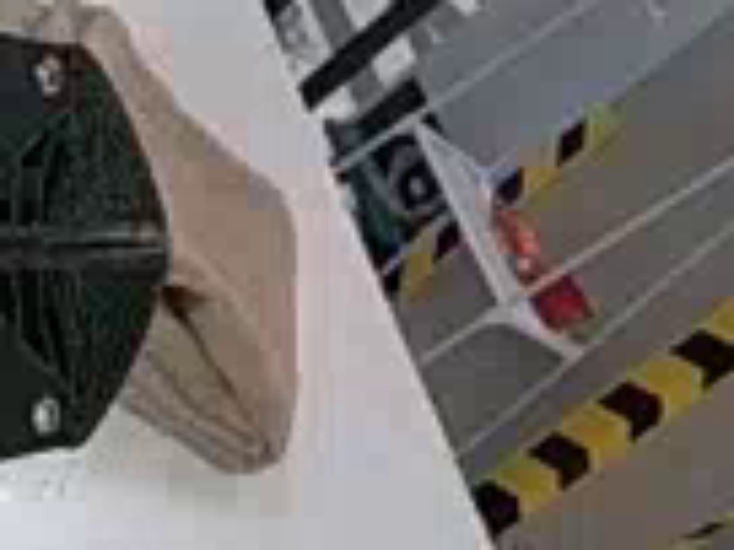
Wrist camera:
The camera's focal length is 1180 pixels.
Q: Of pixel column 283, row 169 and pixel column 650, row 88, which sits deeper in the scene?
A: Pixel column 650, row 88 is the more distant one.
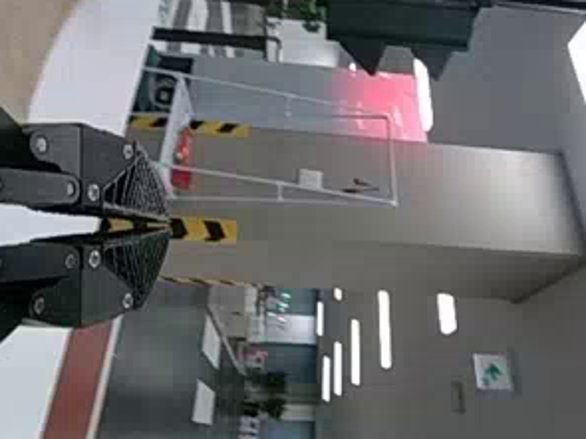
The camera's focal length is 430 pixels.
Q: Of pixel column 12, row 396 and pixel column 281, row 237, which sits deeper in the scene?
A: Pixel column 281, row 237 is the more distant one.
